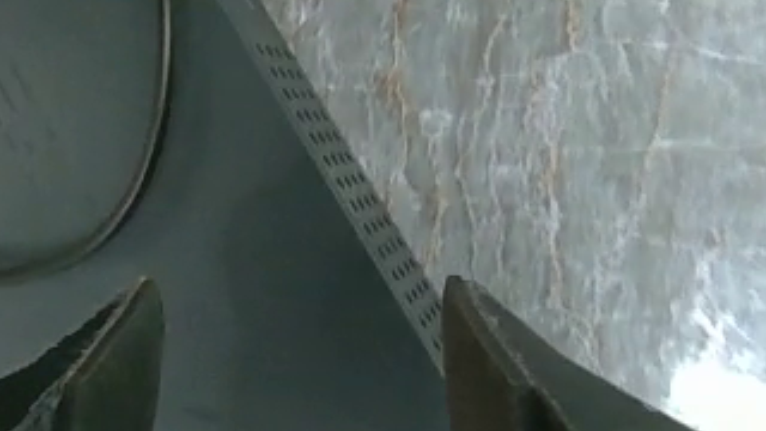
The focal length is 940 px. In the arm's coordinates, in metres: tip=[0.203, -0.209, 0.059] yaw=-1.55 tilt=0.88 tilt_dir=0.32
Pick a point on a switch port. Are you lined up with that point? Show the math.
Switch port: at (341, 166)
Where the gripper would land, going straight down: (348, 282)
Error right in the image ≈ -0.005 m
Error up in the image ≈ 0.021 m
Image right, in the arm's axes = (cos(yaw), sin(yaw)) = (cos(-1.55), sin(-1.55)) = (0.021, -1.000)
Image up, in the arm's axes = (-sin(yaw), cos(yaw)) = (1.000, 0.021)
Move = error right × image right + error up × image up = -0.005 × (0.021, -1.000) + 0.021 × (1.000, 0.021) = (0.021, 0.005) m
Target = tip + move = (0.203, -0.209) + (0.021, 0.005) = (0.224, -0.204) m
Distance to move = √(0.021² + 0.005²) = 0.022 m
Lined up (within 0.02 m)? 0.022 ≥ 0.02, so no
